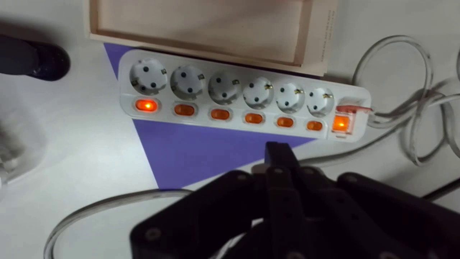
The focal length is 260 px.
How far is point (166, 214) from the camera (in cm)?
9.4
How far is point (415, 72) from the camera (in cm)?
41.0
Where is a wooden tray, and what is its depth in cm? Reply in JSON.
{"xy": [272, 34], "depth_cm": 34.2}
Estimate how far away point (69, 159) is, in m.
0.320
